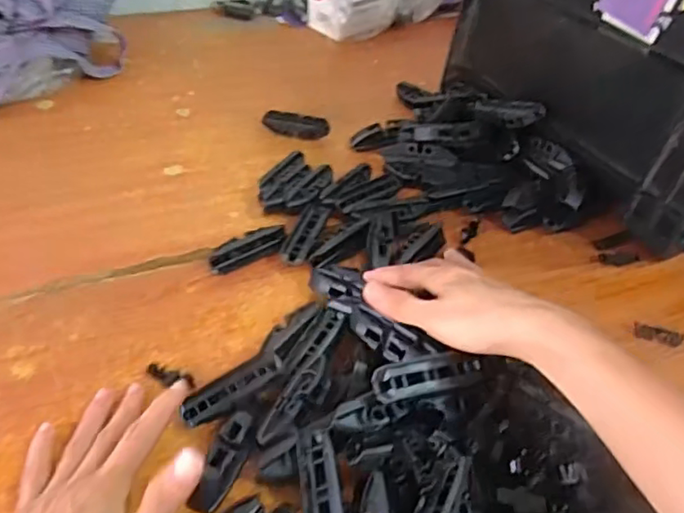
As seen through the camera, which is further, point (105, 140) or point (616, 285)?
point (105, 140)

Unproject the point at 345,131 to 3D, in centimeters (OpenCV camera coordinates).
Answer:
(0.3, -13.5, 64.3)

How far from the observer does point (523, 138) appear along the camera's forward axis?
60.9 cm

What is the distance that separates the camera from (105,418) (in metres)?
0.361

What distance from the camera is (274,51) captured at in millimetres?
756

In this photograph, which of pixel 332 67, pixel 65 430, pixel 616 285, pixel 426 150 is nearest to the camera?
pixel 65 430

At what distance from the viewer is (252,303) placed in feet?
1.507

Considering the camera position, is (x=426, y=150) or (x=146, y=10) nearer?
(x=426, y=150)

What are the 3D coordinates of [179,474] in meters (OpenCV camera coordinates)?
(-0.083, 0.111, 0.297)

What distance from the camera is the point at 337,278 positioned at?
0.463 metres

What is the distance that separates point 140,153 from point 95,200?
0.084 meters

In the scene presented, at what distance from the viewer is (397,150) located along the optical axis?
586 millimetres

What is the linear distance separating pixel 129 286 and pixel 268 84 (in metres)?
0.344

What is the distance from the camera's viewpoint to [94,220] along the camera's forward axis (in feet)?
1.678

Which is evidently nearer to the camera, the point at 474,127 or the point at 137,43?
the point at 474,127

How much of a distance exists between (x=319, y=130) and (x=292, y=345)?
0.290 m

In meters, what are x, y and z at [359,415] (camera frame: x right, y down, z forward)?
(0.010, 0.094, 0.353)

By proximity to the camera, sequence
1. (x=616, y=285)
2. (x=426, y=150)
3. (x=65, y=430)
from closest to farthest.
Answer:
(x=65, y=430) → (x=616, y=285) → (x=426, y=150)

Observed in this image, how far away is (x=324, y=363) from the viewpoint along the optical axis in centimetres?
39.2

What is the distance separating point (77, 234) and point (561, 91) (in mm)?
461

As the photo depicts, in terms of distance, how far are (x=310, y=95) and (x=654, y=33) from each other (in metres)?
0.350

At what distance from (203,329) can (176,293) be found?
0.041 meters

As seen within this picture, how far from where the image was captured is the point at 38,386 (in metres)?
0.384
